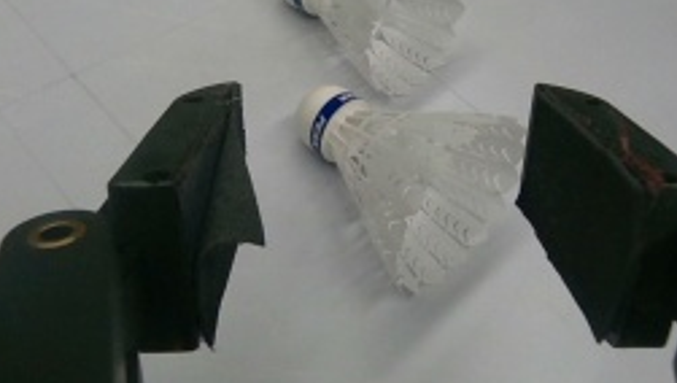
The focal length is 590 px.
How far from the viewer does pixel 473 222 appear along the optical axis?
212mm

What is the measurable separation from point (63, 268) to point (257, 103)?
17.2 centimetres

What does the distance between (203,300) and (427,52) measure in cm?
19.2

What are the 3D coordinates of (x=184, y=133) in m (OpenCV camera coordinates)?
(-0.024, -0.009, 0.092)

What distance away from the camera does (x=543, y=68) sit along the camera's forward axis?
0.270 m

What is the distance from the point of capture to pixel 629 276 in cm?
8.2

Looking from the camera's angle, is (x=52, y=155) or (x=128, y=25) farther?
(x=128, y=25)

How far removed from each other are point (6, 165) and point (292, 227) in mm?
101

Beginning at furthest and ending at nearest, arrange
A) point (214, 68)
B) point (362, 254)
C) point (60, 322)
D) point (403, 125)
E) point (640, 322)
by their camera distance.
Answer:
point (214, 68)
point (362, 254)
point (403, 125)
point (640, 322)
point (60, 322)

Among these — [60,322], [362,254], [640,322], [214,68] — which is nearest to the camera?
[60,322]

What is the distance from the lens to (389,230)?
172mm

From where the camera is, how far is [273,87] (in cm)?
24.1

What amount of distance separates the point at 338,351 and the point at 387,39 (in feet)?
0.381

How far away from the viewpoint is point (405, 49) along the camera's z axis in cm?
23.8

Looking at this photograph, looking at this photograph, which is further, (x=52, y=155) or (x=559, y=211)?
(x=52, y=155)

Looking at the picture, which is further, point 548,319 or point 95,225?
point 548,319

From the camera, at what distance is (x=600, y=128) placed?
9.2cm

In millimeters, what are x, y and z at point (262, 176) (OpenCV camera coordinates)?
(-28, -6, 217)

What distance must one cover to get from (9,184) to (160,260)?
15.1 centimetres

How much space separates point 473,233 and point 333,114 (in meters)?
0.066

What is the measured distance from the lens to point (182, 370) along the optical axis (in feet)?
0.576

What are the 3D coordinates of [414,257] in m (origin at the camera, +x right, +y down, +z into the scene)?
(0.027, 0.023, 0.205)

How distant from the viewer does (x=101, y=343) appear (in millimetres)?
60
